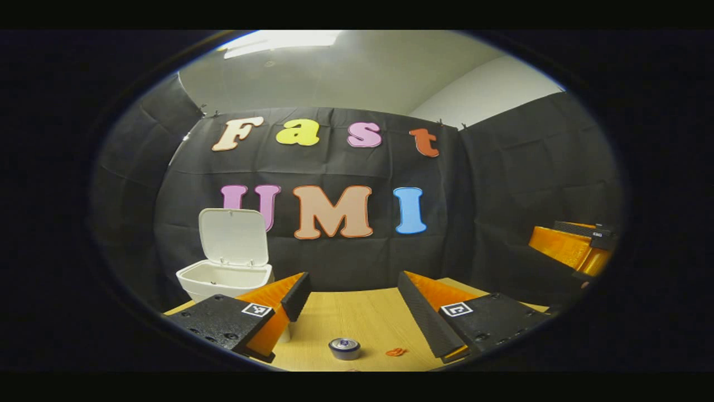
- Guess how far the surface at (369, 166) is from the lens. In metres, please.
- The scene depth at the surface at (369, 166) is 0.84 m.
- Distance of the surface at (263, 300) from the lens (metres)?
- From where the picture was taken, the surface at (263, 300) is about 0.08 m away.
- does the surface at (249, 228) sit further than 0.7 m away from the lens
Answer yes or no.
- No.
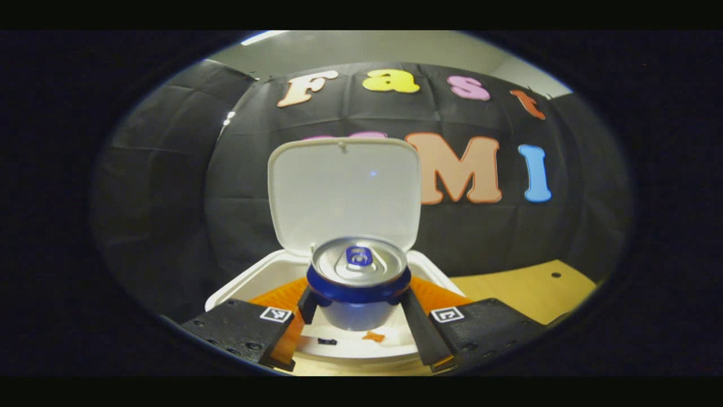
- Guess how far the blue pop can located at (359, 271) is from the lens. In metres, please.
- The scene depth at the blue pop can located at (359, 271) is 0.10 m.
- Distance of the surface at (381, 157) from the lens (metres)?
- From where the picture was taken, the surface at (381, 157) is about 0.22 m away.
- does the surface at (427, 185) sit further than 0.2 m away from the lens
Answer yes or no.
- Yes.
